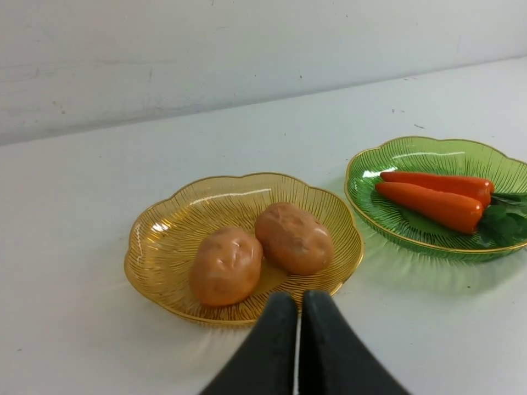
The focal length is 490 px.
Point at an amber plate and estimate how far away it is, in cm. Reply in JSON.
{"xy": [219, 202], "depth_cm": 59.6}
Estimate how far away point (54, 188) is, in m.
0.674
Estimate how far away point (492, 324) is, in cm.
49.2
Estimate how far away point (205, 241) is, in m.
0.483
